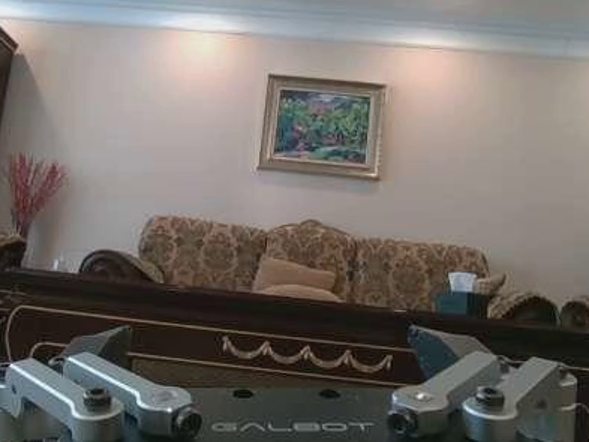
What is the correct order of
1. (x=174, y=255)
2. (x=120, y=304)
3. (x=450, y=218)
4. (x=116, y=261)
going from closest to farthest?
(x=120, y=304), (x=116, y=261), (x=174, y=255), (x=450, y=218)

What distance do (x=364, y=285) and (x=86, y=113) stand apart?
2.202m

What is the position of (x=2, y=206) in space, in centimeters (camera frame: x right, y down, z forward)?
(-198.4, -10.1, 382.3)

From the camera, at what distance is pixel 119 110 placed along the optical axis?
393.8cm

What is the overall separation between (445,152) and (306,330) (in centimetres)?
263.4

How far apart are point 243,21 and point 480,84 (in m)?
1.671

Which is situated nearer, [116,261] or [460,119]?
[116,261]

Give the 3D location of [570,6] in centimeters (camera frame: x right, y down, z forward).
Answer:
(176.1, -137.8, 386.2)

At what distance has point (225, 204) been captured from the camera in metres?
3.858

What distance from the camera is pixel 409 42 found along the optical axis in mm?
4069

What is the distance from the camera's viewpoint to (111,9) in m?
4.045

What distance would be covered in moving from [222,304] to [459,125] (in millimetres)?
2838

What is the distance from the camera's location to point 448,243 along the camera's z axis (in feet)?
12.638

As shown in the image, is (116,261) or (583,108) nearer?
(116,261)

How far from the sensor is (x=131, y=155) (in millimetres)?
3892

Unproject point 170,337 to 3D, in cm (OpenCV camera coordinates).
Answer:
(-34.3, 32.2, 160.3)

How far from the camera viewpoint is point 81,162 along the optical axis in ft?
12.694

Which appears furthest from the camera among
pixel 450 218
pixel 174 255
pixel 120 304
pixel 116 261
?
pixel 450 218

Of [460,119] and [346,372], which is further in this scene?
[460,119]

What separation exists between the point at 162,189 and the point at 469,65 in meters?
2.238

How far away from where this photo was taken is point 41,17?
4031 mm

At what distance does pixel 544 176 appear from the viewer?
3942 millimetres

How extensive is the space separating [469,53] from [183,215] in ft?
7.311
